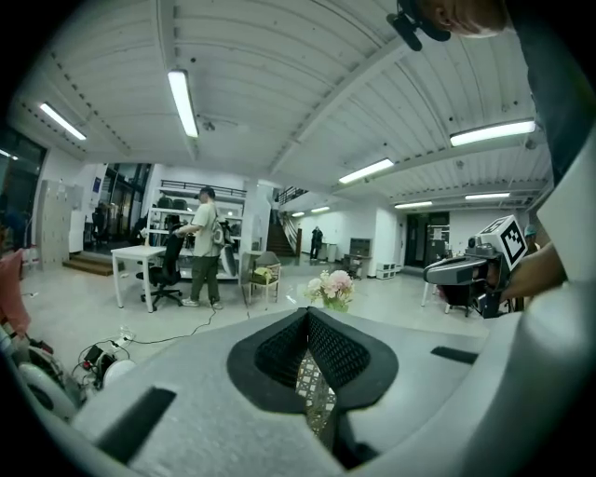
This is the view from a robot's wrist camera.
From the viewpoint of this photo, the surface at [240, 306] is 74.3 inches away.
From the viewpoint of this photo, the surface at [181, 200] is 90.0 inches away.
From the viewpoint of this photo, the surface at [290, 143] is 89.5 inches away.
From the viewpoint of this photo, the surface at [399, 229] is 200.7 inches away.
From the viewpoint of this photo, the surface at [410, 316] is 72.0 inches away.
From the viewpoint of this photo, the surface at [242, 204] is 124.6 inches away.
